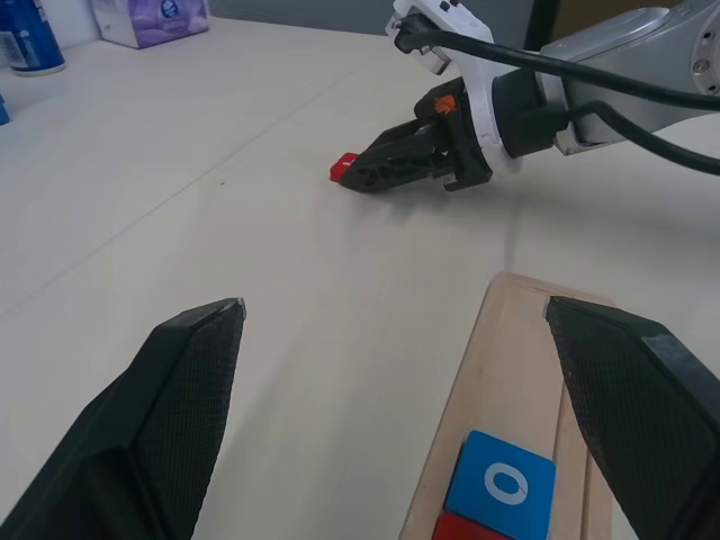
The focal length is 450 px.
How much distance separates the camera from pixel (25, 348)? I need it in cm. Return JSON.
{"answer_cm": 20.6}
Let me check the distance from pixel (226, 260) to pixel (405, 510). I need it in cm. Return JSON.
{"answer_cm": 16.4}
From where this photo was taken, how far away is pixel (365, 501)? I need it in cm. Return JSON.
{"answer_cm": 15.5}
From the camera's point of view, which is nearer: pixel (655, 385) or pixel (489, 162)? Return JSON.
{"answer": "pixel (655, 385)"}
In this picture, how far from the camera is pixel (261, 509)? I need it in cm. Return JSON.
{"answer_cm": 15.3}
Order pixel (226, 260) and pixel (405, 510) by distance to the camera: which is closest? Return JSON.
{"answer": "pixel (405, 510)"}
Now find how far pixel (365, 501) is from pixel (261, 509). I need it in cm. Return JSON.
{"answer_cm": 3.6}
